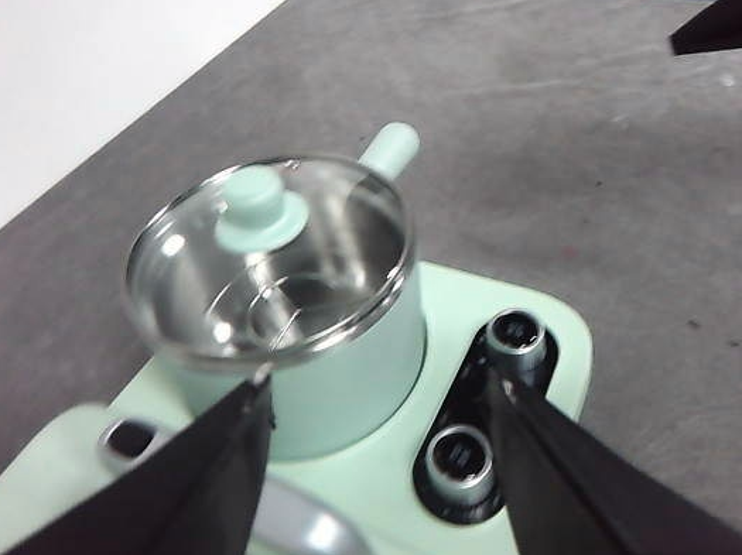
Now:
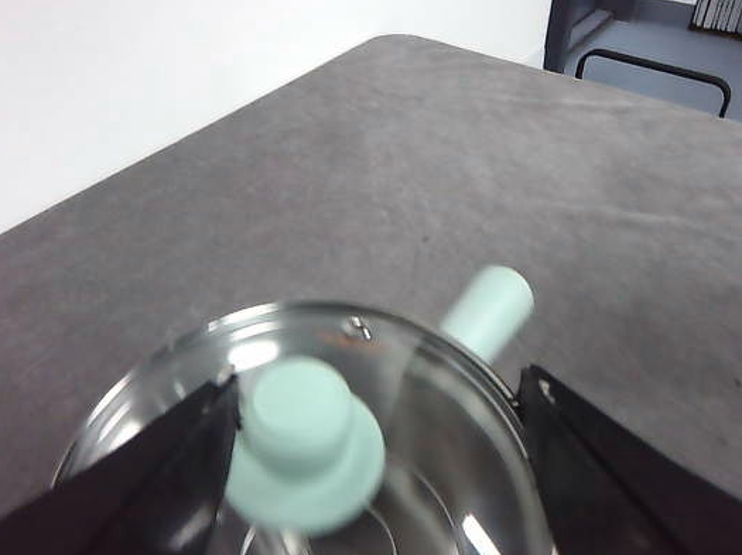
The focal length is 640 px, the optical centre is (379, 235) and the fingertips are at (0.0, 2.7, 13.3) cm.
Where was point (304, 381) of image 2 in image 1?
[253, 173]
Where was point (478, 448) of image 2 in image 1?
[376, 223]
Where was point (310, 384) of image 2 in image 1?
[257, 174]
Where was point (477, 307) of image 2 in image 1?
[378, 150]
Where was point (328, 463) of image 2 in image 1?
[274, 217]
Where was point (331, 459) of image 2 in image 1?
[275, 213]
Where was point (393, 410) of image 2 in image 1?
[324, 211]
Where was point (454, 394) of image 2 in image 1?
[359, 195]
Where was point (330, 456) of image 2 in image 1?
[273, 208]
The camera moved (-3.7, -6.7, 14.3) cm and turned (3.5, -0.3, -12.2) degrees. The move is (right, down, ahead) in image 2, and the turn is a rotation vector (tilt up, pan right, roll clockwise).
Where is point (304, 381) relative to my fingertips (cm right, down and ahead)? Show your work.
Same point in image 1: (253, 173)
Lens distortion: small
Corrected for the turn = (253, 173) rotated by (-3.5, 0.3, 12.2) degrees = (269, 187)
Parallax in y = 187 - 381 = -194 px
Pixels from centre = 187 - 235 = -48 px
Depth = (focal length × move down - pixels from centre × move ahead) / parallax = (640 × (-6.7) - (-48) × 14.3) / (-194) = (-4288 - (-686.4)) / (-194) = -3601.6 / (-194) = 18.6 cm
Right of the camera = (x - centre x) × depth / focal length = (304 - 379) × 18.6 / 640 = -2.2 cm
Down from the camera = (y - centre y) × depth / focal length = (381 - 235) × 18.6 / 640 = 4.2 cm
From the fingertips = (right, down, depth) - fingertips = (-2.2, 4.2, 18.6) - (0.0, 2.7, 13.3) = (-2.2, 1.5, 5.3) cm
Would the fingertips close on that exact spot? no
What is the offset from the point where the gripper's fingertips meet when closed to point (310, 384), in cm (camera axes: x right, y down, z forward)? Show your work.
Same point in image 1: (257, 174)
Lens distortion: small
Corrected for the turn = (257, 174) rotated by (-3.5, 0.3, 12.2) degrees = (272, 189)
Parallax in y = 189 - 384 = -195 px
Pixels from centre = 189 - 235 = -46 px
Depth = (focal length × move down - pixels from centre × move ahead) / parallax = (640 × (-6.7) - (-46) × 14.3) / (-195) = (-4288 - (-657.8)) / (-195) = -3630.2 / (-195) = 18.6 cm
Right of the camera = (x - centre x) × depth / focal length = (310 - 379) × 18.6 / 640 = -2.0 cm
Down from the camera = (y - centre y) × depth / focal length = (384 - 235) × 18.6 / 640 = 4.3 cm
From the fingertips = (right, down, depth) - fingertips = (-2.0, 4.3, 18.6) - (0.0, 2.7, 13.3) = (-2.0, 1.6, 5.3) cm
Would the fingertips close on that exact spot? no
